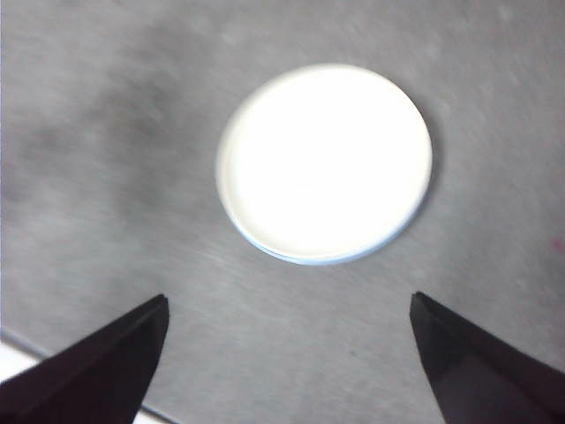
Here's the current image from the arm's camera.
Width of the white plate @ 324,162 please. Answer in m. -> 0.207 meters or so.
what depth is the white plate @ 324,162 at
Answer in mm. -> Looks like 408 millimeters.
